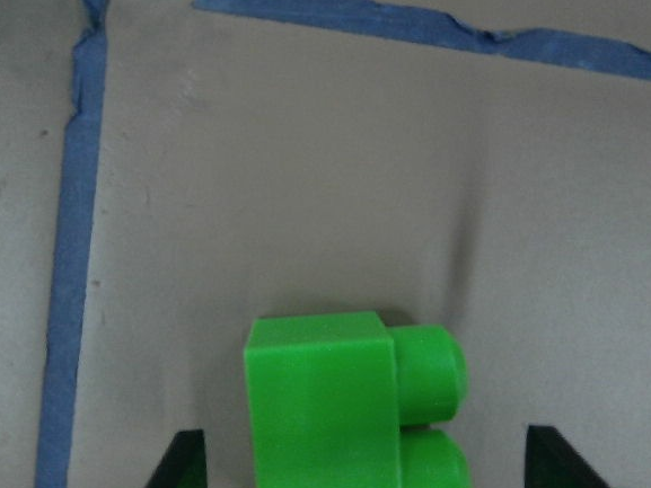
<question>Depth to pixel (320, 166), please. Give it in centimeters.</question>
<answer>15.6 centimeters</answer>
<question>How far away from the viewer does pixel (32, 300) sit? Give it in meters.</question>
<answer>0.156 meters</answer>
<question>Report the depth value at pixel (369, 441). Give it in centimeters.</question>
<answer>13.0 centimeters</answer>
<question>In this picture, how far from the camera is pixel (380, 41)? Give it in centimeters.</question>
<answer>15.4 centimeters</answer>
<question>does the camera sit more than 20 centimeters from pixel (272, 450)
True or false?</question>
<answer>False</answer>
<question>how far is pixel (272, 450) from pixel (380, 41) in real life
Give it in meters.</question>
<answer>0.117 meters</answer>
